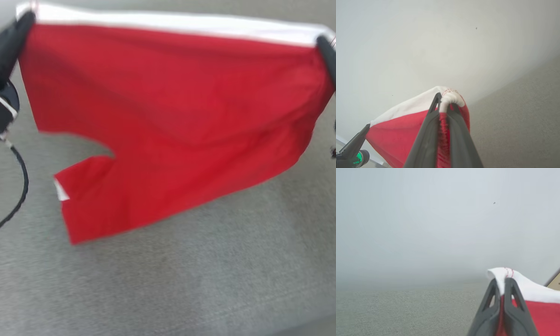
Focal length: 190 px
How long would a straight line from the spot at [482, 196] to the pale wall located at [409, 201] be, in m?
0.162

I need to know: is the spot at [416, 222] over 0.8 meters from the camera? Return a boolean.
False

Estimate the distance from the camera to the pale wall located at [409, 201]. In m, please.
0.391

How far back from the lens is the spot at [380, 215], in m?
0.386

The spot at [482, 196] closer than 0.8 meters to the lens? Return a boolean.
True

